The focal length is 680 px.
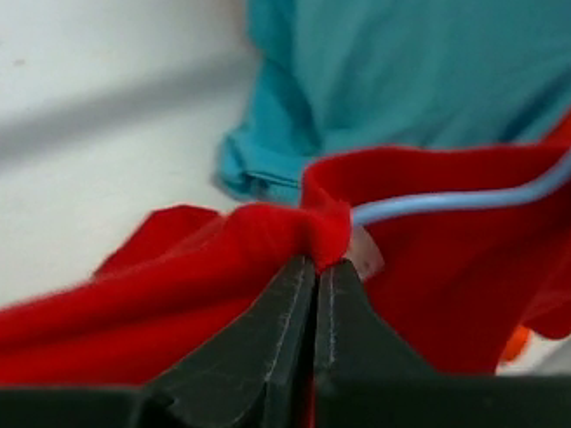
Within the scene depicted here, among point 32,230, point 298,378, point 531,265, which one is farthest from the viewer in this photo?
point 32,230

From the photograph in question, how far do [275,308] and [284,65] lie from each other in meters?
0.639

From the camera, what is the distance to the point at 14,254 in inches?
22.18

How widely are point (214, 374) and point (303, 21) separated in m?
0.606

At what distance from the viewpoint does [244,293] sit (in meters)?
0.158

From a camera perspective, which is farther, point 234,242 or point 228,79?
point 228,79

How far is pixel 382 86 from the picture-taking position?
56.4 cm

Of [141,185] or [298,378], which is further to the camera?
[141,185]

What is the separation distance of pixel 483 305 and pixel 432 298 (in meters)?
0.016

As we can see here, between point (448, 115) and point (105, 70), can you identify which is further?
point (105, 70)

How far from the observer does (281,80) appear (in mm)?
716

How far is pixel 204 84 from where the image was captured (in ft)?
2.307

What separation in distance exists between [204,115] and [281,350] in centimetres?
60.8

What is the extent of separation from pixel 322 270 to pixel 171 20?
64.3cm

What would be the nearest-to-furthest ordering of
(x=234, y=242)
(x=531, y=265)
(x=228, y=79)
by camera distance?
(x=234, y=242) < (x=531, y=265) < (x=228, y=79)

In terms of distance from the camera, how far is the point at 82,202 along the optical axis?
0.602m

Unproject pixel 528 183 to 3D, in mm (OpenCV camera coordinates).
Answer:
(71, -9, 194)

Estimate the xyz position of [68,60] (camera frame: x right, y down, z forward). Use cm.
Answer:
(-20.5, -14.7, 66.3)

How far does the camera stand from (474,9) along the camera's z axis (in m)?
0.463

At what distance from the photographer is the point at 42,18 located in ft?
2.214

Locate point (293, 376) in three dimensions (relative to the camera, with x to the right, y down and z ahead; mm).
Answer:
(1, 20, 84)

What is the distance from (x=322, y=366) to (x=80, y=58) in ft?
2.092

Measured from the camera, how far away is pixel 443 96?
1.648 ft
